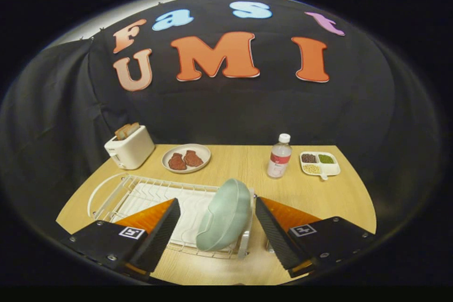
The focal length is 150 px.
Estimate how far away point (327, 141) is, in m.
0.614
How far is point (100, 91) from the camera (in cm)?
67.5
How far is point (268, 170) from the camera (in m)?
0.494
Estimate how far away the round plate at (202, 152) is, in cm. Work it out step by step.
Real span ~ 21.8 cm
Opposite edges: (162, 163), (210, 153)
Span in the image = sqrt((210 - 162)**2 + (163 - 153)**2) = 49 px
Depth = focal length * real span / span in the image = 150 * 21.8 / 49 = 66.7 cm
